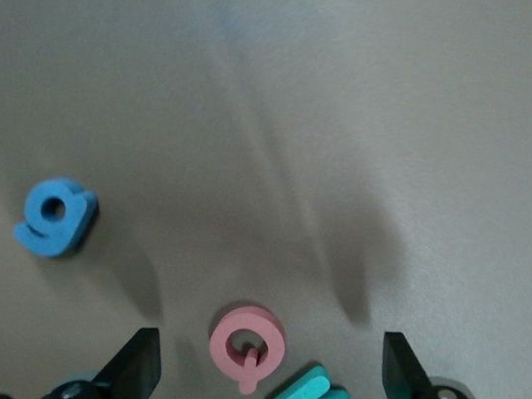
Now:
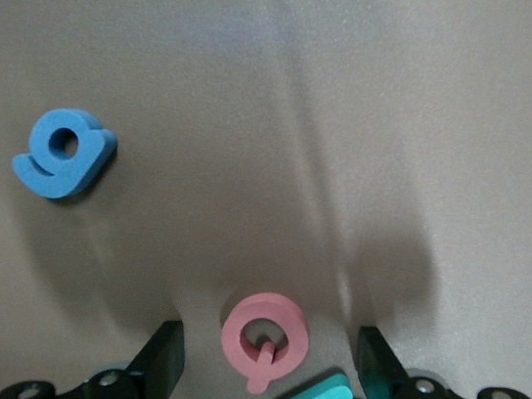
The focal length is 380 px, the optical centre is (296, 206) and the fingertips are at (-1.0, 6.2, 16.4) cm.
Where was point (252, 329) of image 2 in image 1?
[236, 338]
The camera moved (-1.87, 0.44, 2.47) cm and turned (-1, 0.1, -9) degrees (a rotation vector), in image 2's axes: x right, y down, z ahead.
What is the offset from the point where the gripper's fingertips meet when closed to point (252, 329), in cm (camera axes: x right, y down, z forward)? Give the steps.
In image 1: (236, 338)
Lens distortion: small
With the camera's turn undone = (236, 338) rotated by (1, -0.1, 9) degrees = (216, 320)
Disparity in x = 216 - 252 = -36 px
Pixels from centre = 216 - 296 = -80 px
Depth = (focal length · move right - pixels from centre · move ahead) / disparity = (380 · (-1.87) - (-80) · 2.47) / (-36) = (-710.6 - (-197.6)) / (-36) = -513 / (-36) = 14.2 cm
Right of the camera = (x - centre x) · depth / focal length = (252 - 296) · 14.2 / 380 = -1.6 cm
Down from the camera = (y - centre y) · depth / focal length = (329 - 206) · 14.2 / 380 = 4.6 cm
From the fingertips = (right, down, depth) - fingertips = (-1.6, 4.6, 14.2) - (-1.0, 6.2, 16.4) = (-0.6, -1.6, -2.2) cm
Between the fingers? no
